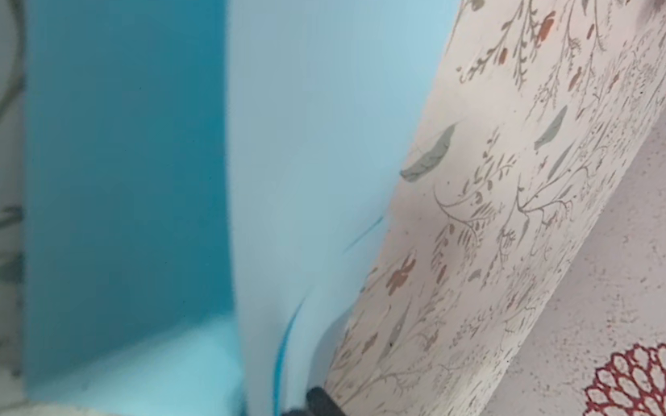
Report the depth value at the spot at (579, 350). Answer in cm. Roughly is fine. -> 72 cm.
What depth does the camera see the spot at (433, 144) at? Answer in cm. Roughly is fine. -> Around 16 cm.
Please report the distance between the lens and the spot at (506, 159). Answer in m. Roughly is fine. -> Estimated at 0.23 m.
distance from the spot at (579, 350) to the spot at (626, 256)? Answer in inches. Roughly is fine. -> It comes to 5 in.
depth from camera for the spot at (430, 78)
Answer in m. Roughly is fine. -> 0.13 m.
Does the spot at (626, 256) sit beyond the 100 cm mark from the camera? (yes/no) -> no
